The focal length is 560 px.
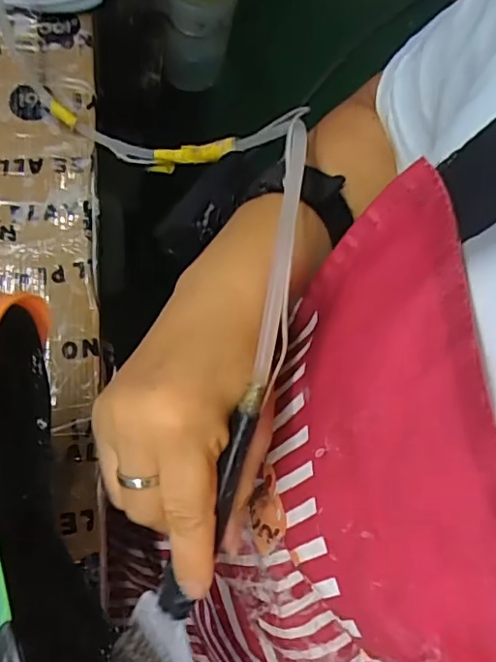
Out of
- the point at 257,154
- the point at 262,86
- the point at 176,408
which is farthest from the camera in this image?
the point at 262,86

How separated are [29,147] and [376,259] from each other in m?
0.300

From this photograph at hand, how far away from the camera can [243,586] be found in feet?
1.067

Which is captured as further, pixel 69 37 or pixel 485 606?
pixel 69 37

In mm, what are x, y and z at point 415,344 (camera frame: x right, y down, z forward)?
(52, 7, 195)

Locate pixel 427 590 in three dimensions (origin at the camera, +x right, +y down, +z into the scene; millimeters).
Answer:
(54, 80, 170)

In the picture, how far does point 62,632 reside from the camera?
0.233 m

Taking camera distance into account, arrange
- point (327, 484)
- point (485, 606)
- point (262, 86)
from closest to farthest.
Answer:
point (485, 606), point (327, 484), point (262, 86)

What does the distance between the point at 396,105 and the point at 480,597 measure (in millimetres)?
250

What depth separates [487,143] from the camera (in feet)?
0.708

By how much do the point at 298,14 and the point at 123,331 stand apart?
65.8 centimetres

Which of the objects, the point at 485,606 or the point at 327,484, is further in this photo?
the point at 327,484

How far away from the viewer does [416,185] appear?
23.2 cm

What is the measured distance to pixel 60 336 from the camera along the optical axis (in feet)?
1.206

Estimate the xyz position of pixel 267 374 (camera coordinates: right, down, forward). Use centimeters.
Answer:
(0.6, 1.8, 21.1)

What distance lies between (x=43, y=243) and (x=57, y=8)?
19.5 centimetres

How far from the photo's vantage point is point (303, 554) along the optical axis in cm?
23.7

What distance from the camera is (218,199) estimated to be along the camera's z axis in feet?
1.113

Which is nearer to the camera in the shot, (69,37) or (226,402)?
(226,402)

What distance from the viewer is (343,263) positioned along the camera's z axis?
264 millimetres

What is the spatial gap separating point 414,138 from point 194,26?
0.393m

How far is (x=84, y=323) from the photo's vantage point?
1.230 feet

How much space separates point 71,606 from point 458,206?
9.12 inches
